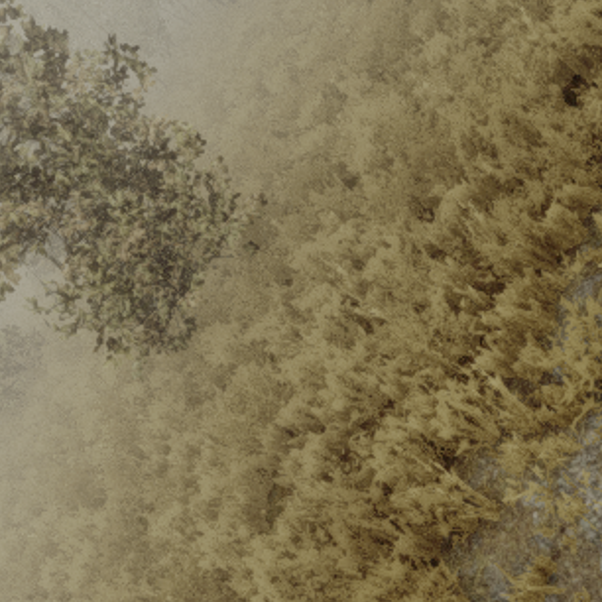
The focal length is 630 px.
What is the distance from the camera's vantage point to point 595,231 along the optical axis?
4.38m

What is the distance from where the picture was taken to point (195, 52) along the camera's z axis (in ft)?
73.8

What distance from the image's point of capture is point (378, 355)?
526cm

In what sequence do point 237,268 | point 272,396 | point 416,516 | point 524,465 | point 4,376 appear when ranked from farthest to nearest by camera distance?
point 4,376, point 237,268, point 272,396, point 416,516, point 524,465

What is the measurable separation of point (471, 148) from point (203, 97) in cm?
1219

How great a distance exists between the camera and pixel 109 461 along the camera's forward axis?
851 cm

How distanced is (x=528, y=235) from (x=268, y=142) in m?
6.93

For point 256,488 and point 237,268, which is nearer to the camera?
point 256,488

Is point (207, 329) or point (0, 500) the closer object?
point (207, 329)

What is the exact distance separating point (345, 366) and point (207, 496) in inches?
83.5

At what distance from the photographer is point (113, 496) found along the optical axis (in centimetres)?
714

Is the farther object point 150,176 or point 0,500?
point 0,500

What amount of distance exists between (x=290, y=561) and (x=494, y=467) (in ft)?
5.21

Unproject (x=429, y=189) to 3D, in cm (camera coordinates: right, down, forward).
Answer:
(129, -108, 617)

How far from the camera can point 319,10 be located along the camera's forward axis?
40.3 feet

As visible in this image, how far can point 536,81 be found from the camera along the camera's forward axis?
5432 mm

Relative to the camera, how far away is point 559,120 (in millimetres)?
4703

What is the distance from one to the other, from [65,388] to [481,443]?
10.1m

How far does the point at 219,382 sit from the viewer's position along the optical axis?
26.2ft

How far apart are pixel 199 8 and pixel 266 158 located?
20798mm

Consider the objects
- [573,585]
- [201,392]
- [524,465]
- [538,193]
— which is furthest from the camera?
[201,392]

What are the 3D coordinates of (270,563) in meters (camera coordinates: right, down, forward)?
(-0.21, 1.90, 4.46)

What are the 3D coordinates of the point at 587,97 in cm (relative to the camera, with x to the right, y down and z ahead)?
(232, -163, 501)
